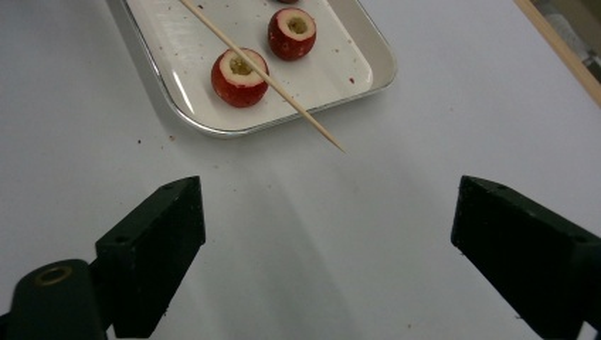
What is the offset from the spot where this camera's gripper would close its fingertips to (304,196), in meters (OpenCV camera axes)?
(-0.007, 0.008, 0.056)

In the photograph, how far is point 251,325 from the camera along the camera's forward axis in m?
0.135

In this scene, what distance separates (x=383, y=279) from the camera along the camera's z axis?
0.538 feet

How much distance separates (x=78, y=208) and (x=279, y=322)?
0.101m

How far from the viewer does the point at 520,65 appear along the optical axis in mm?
295

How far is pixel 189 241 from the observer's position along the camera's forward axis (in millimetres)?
84

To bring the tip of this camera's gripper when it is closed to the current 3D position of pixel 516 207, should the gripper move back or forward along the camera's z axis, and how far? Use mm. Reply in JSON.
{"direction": "back", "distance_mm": 41}

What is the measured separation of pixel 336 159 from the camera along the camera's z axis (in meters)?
0.185

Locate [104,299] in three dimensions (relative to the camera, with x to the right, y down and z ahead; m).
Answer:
(-0.038, 0.025, 0.059)

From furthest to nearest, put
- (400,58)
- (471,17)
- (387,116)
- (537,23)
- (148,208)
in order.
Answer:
(537,23), (471,17), (400,58), (387,116), (148,208)

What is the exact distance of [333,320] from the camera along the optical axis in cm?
14.7

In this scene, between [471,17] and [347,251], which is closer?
[347,251]

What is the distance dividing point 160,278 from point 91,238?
8.3cm

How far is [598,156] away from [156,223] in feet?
1.200

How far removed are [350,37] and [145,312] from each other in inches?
8.59

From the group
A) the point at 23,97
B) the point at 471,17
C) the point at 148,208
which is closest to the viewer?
the point at 148,208

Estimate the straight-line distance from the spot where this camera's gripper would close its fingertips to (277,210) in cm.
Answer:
5.4

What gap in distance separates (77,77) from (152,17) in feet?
0.183

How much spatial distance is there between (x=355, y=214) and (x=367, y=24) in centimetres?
13.6

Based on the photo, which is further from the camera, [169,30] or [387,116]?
[387,116]

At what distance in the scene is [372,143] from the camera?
198 millimetres

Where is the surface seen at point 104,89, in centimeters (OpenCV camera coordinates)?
(-10.0, -4.1, 15.6)

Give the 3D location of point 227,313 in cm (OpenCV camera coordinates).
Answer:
(-3.2, 6.3, 13.4)

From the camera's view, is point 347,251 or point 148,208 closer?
point 148,208

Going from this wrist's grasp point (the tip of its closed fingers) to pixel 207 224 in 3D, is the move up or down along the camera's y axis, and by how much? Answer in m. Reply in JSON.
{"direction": "down", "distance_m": 0.020}

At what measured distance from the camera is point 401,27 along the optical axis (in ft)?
0.843

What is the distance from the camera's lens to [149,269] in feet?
0.211
